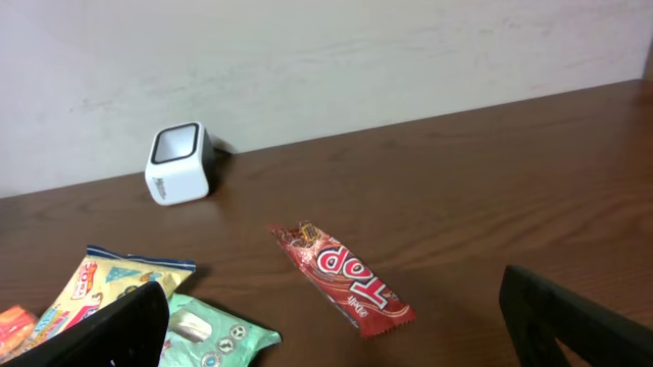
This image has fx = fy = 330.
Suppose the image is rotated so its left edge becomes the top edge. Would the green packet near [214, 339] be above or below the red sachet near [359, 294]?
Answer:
above
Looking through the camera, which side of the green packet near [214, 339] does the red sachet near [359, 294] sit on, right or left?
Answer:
right
